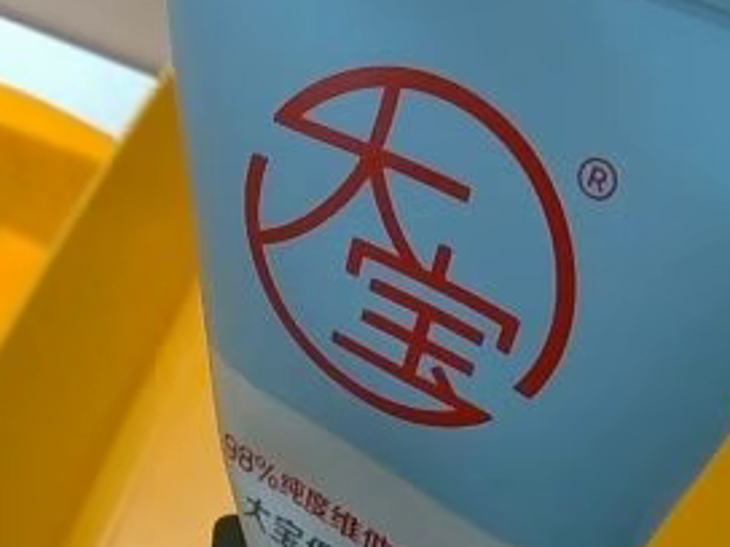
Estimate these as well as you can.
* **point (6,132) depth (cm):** 36.0
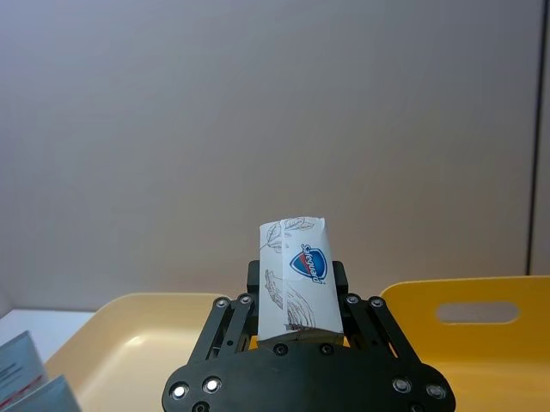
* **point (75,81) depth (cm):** 44.5
